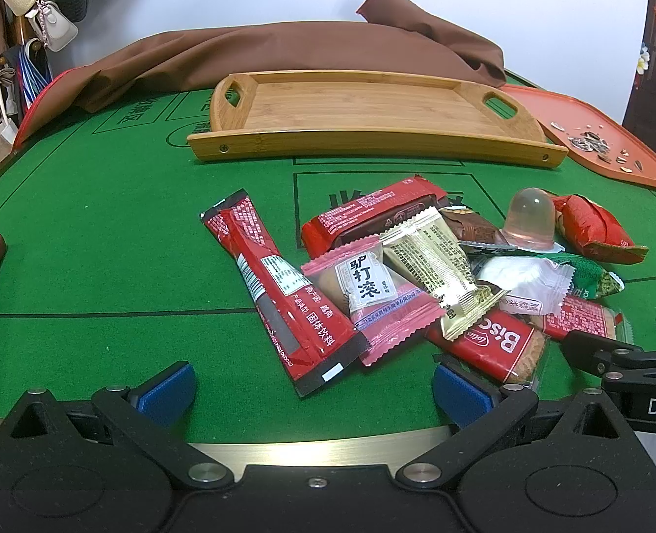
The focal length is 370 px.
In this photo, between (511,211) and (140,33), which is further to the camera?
(140,33)

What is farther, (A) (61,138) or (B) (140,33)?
(B) (140,33)

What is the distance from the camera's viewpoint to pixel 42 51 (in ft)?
1.795

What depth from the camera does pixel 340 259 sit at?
0.181 metres

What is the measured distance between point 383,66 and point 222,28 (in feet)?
0.896

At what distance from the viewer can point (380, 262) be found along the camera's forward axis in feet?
0.569

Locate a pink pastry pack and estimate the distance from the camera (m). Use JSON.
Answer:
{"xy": [371, 290], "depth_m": 0.163}

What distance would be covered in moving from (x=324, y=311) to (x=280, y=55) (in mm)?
482

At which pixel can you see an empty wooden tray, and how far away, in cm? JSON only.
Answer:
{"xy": [358, 108], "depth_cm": 39.2}

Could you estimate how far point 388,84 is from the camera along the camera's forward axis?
19.21 inches

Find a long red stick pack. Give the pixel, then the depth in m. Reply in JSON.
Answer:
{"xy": [277, 295], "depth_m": 0.175}

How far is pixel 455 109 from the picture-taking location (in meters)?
0.421

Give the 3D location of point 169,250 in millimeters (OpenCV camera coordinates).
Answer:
(-101, -11, 219)

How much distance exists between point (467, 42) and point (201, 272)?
715mm

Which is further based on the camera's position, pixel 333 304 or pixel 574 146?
pixel 574 146

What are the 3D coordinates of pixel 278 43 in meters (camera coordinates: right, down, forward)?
(-0.074, -0.351, 0.496)

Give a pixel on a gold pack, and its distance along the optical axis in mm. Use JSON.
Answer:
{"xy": [437, 268], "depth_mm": 179}

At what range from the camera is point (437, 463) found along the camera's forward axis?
0.062 m

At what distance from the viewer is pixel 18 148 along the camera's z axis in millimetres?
377

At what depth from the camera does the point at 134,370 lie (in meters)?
0.153

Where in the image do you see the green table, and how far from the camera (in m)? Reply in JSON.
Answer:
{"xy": [98, 243], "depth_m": 0.224}

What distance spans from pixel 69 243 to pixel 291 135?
0.200 metres

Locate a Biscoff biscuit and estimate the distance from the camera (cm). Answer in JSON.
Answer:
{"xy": [498, 346], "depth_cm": 15.6}
